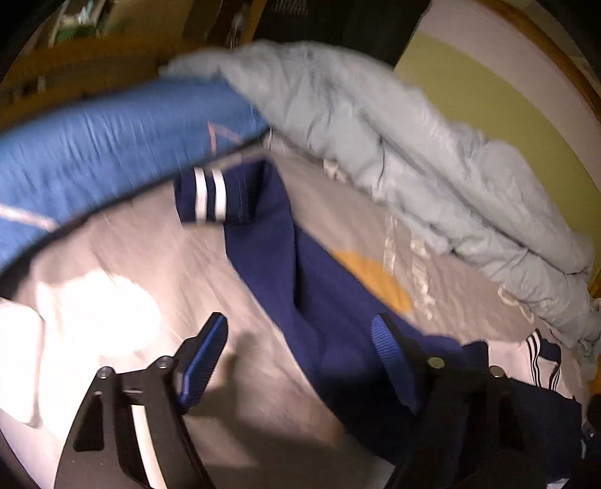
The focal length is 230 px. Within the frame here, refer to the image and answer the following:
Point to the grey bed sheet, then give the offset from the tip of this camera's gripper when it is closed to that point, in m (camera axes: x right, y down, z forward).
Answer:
(150, 256), offset (-0.123, -0.032, 0.032)

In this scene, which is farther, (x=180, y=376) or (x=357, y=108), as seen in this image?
(x=357, y=108)

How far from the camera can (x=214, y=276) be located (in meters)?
0.17

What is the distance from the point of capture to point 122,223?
0.18 metres

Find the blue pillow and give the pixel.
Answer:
(94, 151)

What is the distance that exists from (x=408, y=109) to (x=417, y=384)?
1.403ft

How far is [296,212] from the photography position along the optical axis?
29.6 cm

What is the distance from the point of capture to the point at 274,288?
16.0 cm

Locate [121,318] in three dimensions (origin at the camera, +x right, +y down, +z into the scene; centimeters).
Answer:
(-11.7, 4.3, 11.4)

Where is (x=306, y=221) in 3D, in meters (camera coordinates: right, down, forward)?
(0.009, -0.040, 0.287)

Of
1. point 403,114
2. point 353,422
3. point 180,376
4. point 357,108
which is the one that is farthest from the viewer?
point 357,108

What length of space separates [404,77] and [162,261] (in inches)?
32.31

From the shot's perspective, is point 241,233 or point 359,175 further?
point 359,175

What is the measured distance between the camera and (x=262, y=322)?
0.520 ft

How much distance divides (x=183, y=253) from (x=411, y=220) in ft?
1.18

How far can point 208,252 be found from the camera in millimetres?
193

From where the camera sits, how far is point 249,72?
1.113ft

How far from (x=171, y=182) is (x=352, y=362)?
11.34 inches

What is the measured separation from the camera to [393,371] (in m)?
0.08
